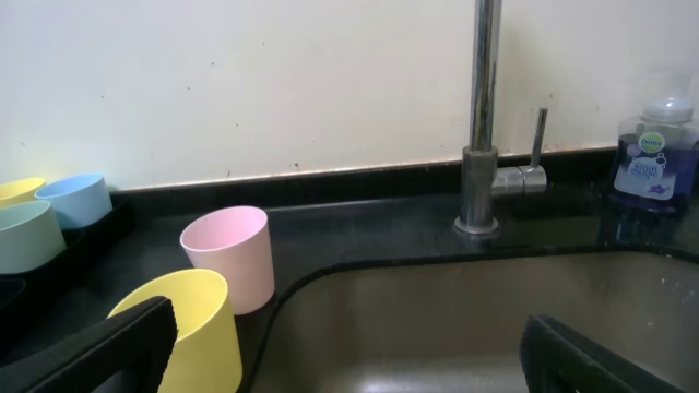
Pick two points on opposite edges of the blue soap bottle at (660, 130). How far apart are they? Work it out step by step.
Actual size ~ 14.8 cm
Endpoints: (648, 209), (670, 72)
Apparent size = sqrt((670 - 648)**2 + (209 - 72)**2) = 139 px
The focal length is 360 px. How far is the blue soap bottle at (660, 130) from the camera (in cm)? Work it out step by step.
Distance from the camera = focal length * actual size / apparent size = 360 * 14.8 / 139 = 38.3 cm
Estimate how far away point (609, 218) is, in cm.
40.6
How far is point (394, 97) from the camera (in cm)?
46.0
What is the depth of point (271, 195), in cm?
50.8
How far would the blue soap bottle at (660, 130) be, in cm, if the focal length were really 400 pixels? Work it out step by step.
Distance from the camera = focal length * actual size / apparent size = 400 * 14.8 / 139 = 42.6 cm
